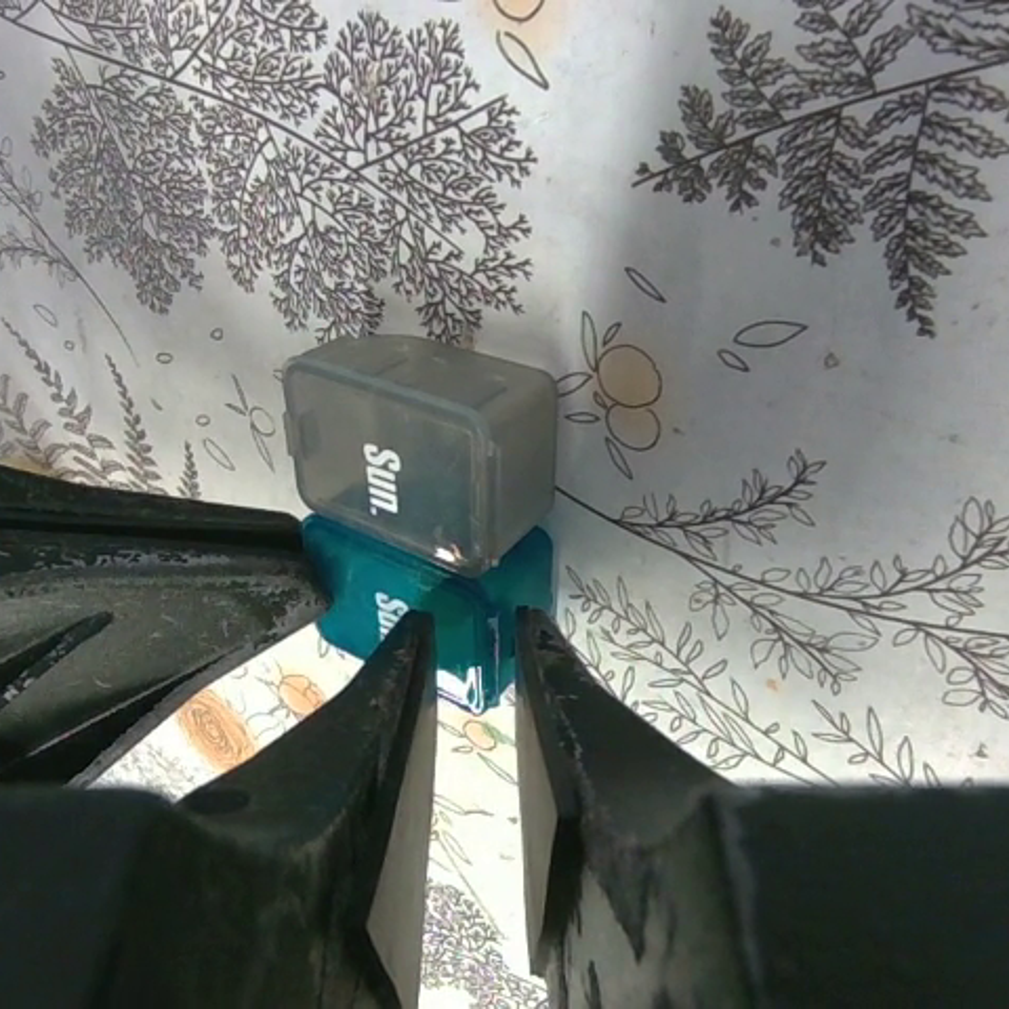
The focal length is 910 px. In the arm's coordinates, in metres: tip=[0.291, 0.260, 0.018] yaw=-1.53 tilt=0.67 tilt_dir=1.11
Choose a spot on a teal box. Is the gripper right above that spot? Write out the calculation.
Teal box: at (345, 574)
Going straight down, the gripper lands at: (476, 626)
Error right in the picture ≈ -0.022 m
Error up in the picture ≈ 0.005 m
Picture right, in the arm's axes = (cos(yaw), sin(yaw)) = (cos(-1.53), sin(-1.53)) = (0.041, -0.999)
Picture up, in the arm's axes = (-sin(yaw), cos(yaw)) = (0.999, 0.041)
Move = error right * picture right + error up * picture up = -0.022 * (0.041, -0.999) + 0.005 * (0.999, 0.041) = (0.004, 0.022) m
Target = tip + move = (0.291, 0.260) + (0.004, 0.022) = (0.295, 0.282) m
Distance to move = sqrt(0.004^2 + 0.022^2) = 0.022 m
Lined up (within 0.02 m)? 0.022 >= 0.02, so no
